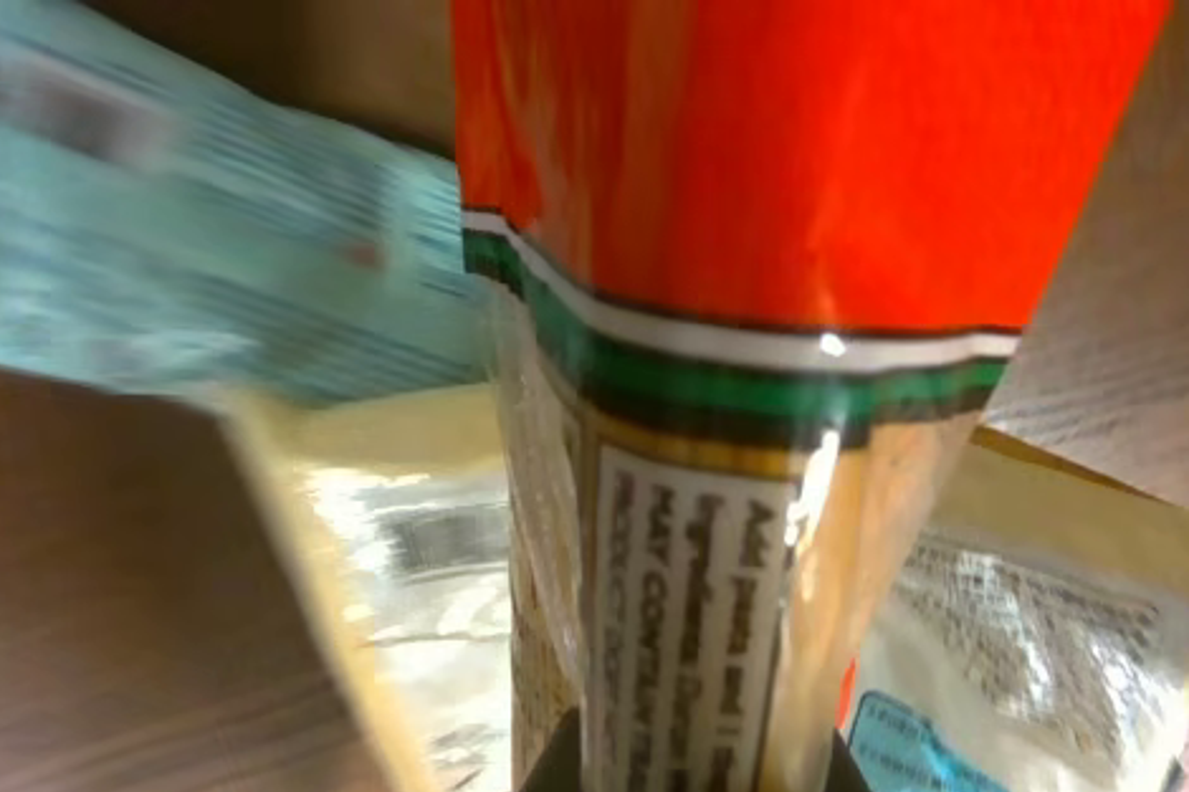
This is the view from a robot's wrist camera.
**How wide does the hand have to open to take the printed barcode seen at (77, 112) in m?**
0.015 metres

